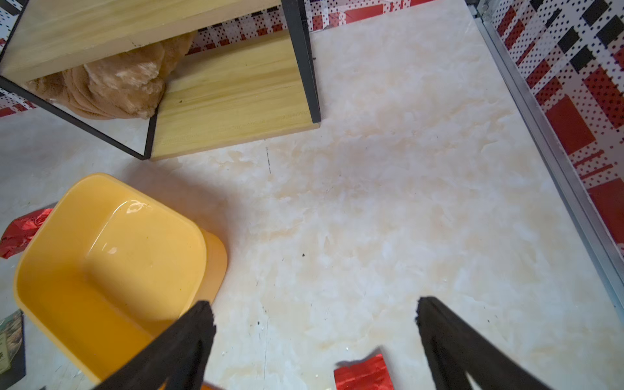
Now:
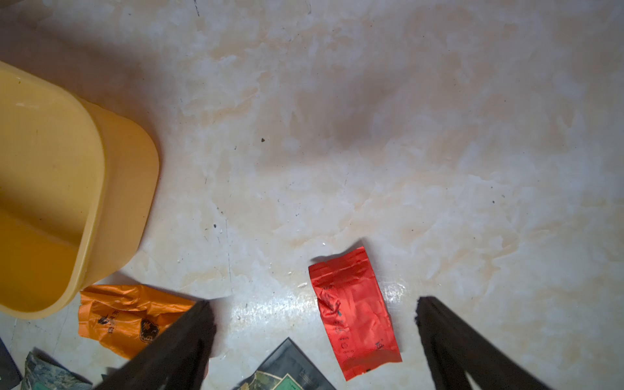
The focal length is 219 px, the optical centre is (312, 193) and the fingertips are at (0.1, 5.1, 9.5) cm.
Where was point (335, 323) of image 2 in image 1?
out of view
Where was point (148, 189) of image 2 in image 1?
[216, 287]
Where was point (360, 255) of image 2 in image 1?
[378, 363]
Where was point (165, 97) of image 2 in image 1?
[239, 220]
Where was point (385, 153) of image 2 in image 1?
[395, 271]
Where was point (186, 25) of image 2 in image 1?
[261, 177]
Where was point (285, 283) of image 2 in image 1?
[312, 386]
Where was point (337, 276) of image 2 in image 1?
[359, 382]
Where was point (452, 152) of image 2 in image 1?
[447, 275]
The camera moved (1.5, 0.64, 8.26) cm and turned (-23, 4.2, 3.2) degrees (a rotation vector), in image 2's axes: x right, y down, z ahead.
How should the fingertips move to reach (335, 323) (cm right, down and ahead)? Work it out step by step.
In image 1: out of view, so can't triangulate
Depth ≈ 18.8 cm
Right of the camera ≈ 2.0 cm
Down from the camera ≈ 10.4 cm
From the fingertips = (right, down, depth) - fingertips = (2.0, 10.4, 18.8) - (0.1, 5.1, 9.5) = (1.9, 5.3, 9.3) cm
Would the fingertips close on that exact spot? no
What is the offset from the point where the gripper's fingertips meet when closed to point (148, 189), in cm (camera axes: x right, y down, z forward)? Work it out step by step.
In image 1: (216, 287)
Lens distortion: small
Corrected for the turn = (216, 287) rotated by (23, -4.2, -3.2) degrees = (208, 201)
Shift in x = 208 - 148 = 60 px
Pixels from centre = 208 - 312 = -104 px
Depth = (focal length · move right - pixels from centre · move ahead) / shift = (219 · 1.5 - (-104) · 8.26) / 60 = (328.5 - (-859.04)) / 60 = 1187.54 / 60 = 19.8 cm
Right of the camera = (x - centre x) · depth / focal length = (148 - 312) · 19.8 / 219 = -14.8 cm
Down from the camera = (y - centre y) · depth / focal length = (189 - 193) · 19.8 / 219 = -0.4 cm
From the fingertips = (right, down, depth) - fingertips = (-14.8, -0.4, 19.8) - (0.1, 5.1, 9.5) = (-14.9, -5.5, 10.3) cm
Would the fingertips close on that exact spot? no
